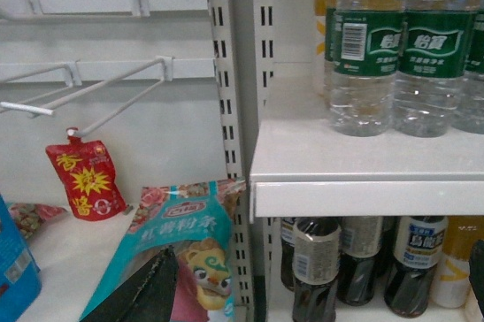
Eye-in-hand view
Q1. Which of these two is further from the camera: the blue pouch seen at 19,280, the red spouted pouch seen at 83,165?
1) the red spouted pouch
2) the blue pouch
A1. 1)

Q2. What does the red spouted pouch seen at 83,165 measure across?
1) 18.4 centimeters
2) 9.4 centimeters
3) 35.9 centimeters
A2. 2)

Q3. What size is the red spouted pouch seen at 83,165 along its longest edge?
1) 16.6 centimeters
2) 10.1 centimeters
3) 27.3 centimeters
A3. 1)

